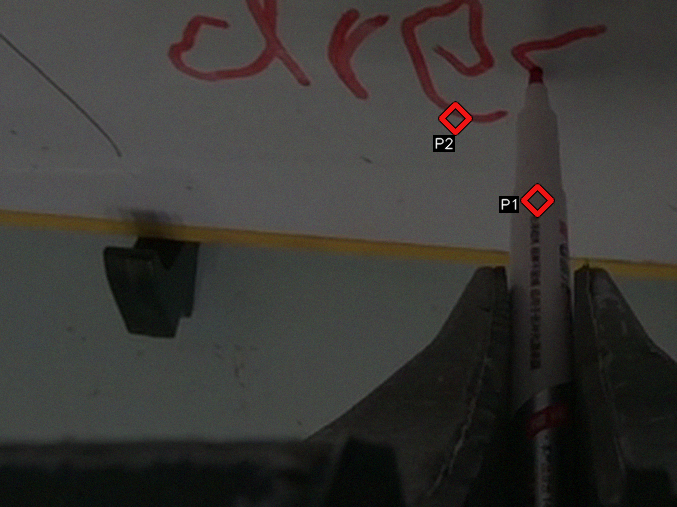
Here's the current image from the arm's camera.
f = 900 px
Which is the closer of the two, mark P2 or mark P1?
Mark P1.
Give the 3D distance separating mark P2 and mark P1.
5.6 centimeters.
